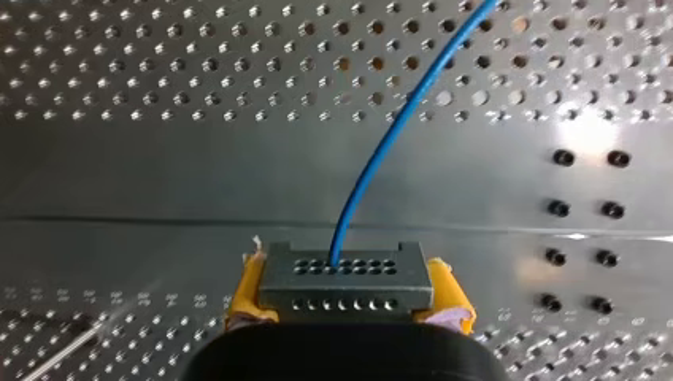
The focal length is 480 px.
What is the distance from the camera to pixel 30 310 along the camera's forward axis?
34.2cm

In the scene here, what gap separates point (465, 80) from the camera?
0.914ft

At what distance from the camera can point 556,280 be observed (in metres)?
0.294

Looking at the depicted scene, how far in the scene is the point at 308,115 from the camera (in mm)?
290

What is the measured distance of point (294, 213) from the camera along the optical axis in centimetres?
30.4

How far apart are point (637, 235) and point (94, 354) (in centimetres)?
37.0

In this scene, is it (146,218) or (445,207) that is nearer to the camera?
(445,207)

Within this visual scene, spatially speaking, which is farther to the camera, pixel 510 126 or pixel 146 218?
pixel 146 218

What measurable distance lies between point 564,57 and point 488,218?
0.326 ft

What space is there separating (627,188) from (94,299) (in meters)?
0.350

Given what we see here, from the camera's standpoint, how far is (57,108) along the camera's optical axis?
307 millimetres

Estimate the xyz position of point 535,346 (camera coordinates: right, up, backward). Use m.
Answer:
(0.125, -0.091, -0.305)

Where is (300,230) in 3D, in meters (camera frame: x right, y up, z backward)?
(-0.024, -0.017, -0.306)

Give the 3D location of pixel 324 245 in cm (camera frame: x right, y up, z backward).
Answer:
(-0.9, -2.7, -30.7)

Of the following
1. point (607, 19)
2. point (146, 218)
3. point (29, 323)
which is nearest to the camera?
point (607, 19)

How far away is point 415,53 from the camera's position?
275 millimetres

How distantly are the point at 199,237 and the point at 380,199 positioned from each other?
0.400 feet

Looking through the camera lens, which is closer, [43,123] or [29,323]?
[43,123]

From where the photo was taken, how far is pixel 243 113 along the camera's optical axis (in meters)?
0.294

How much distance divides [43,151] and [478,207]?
28.1 cm

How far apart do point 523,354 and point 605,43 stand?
192mm

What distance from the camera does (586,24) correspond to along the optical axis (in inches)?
10.32

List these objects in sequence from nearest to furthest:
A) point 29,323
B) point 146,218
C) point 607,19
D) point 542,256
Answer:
point 607,19 < point 542,256 < point 146,218 < point 29,323
